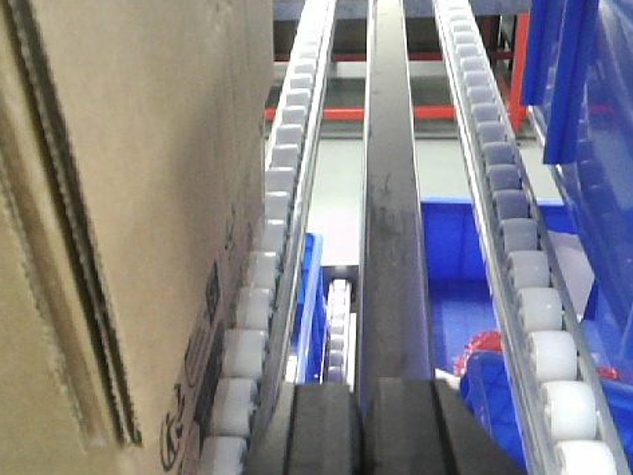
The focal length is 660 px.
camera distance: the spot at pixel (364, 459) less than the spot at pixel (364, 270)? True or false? True.
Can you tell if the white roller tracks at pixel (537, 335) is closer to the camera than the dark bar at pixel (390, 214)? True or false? True.
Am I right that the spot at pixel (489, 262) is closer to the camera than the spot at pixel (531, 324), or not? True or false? False.
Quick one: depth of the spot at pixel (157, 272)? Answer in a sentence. The spot at pixel (157, 272) has a depth from the camera of 0.210 meters.
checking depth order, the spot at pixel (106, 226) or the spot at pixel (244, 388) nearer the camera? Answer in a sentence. Looking at the spot at pixel (106, 226) and the spot at pixel (244, 388), the camera sits closer to the spot at pixel (106, 226).
